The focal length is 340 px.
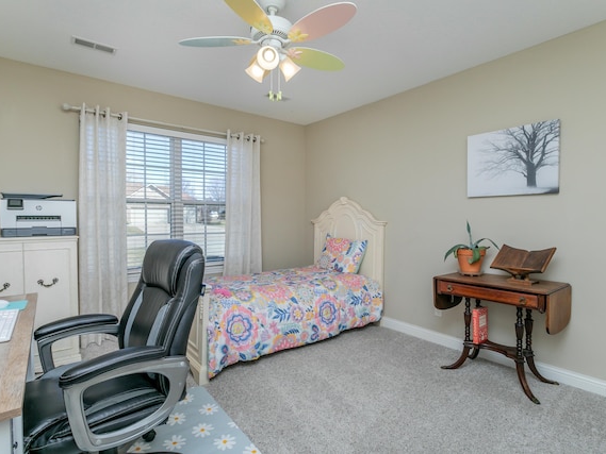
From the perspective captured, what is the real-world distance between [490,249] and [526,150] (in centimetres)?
84

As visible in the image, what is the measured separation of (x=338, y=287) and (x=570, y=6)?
2.65 metres

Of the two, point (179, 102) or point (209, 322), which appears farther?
point (179, 102)

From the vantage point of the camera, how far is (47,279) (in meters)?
2.60

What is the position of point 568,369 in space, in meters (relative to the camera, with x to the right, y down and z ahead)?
(1.93, 1.04, 2.52)

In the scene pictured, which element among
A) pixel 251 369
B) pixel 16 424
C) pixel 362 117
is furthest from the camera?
pixel 362 117

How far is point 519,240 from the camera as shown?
276 cm

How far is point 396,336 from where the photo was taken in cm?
347

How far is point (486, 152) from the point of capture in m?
2.92

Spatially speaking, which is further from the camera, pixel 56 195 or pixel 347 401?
pixel 56 195

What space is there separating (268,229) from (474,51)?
2.87 meters

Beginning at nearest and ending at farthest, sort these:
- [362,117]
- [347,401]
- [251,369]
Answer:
1. [347,401]
2. [251,369]
3. [362,117]

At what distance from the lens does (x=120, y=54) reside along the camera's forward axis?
2.70 meters

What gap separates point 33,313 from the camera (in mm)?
1582

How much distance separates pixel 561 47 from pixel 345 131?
217cm

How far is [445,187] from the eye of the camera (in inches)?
127

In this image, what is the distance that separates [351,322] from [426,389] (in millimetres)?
1095

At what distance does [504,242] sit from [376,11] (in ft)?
6.68

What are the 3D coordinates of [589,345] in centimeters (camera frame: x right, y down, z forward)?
(200, 83, 243)

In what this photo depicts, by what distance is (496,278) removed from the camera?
2.68 metres

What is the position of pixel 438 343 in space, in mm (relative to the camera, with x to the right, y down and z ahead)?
(1287, 1116, 3272)

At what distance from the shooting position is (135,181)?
3.45 metres

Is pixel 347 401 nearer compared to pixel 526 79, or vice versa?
pixel 347 401
